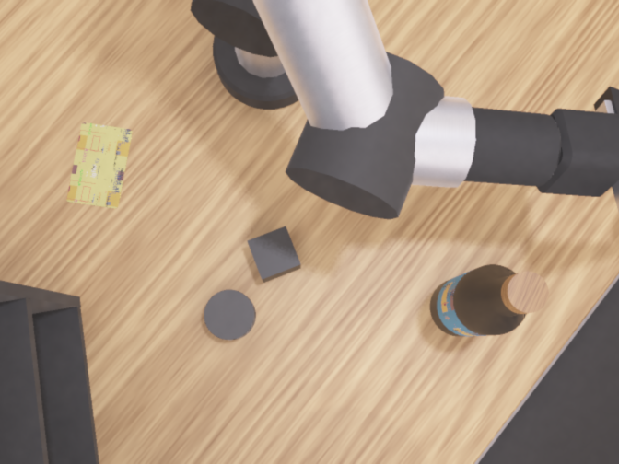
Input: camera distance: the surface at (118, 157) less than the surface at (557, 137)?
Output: no
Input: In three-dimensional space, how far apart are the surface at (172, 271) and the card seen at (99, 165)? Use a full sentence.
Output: The Euclidean distance from the surface at (172, 271) to the card seen at (99, 165) measures 13.6 centimeters.
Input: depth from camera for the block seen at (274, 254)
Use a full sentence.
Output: The block seen at (274, 254) sits 70.9 centimeters from the camera.
